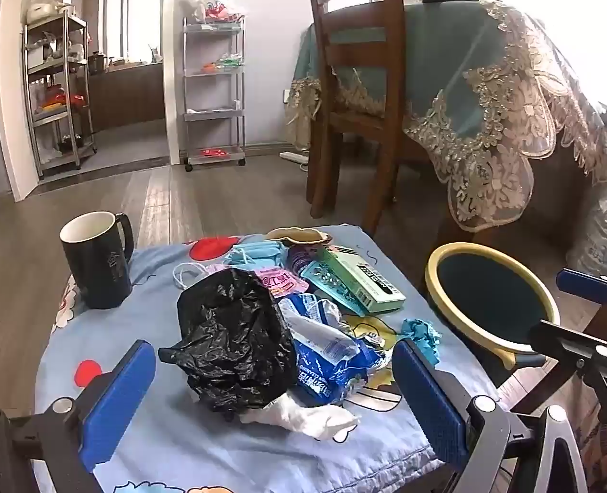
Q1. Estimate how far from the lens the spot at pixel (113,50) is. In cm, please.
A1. about 265.4 centimetres

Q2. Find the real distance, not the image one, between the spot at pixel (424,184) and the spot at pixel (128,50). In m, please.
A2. about 3.948 metres

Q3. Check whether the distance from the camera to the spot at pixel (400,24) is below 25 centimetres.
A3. no

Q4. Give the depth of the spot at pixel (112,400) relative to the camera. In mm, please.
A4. about 66 millimetres

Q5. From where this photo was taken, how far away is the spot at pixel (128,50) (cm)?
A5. about 279.0 centimetres

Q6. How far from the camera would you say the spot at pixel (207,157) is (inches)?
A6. about 61.0 inches

